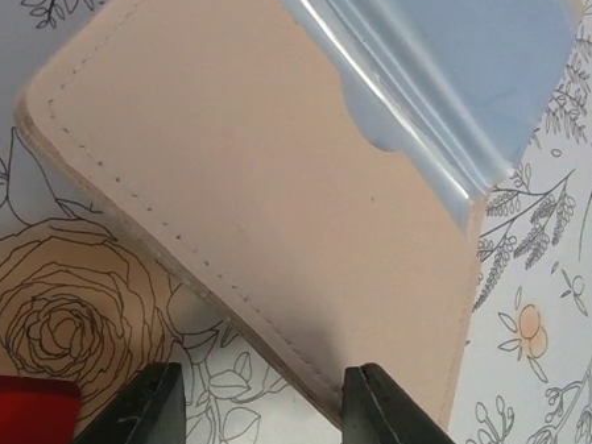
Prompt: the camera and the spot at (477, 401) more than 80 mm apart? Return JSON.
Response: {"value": true}

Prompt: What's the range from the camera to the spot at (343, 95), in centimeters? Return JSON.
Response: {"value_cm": 12.4}

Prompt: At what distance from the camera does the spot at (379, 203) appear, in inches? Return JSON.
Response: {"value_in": 5.0}

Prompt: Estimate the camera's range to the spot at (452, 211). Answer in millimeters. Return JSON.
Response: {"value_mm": 147}

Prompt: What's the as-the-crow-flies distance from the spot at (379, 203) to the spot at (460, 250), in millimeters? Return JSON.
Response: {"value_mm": 33}

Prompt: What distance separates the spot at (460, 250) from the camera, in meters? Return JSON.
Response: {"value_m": 0.148}

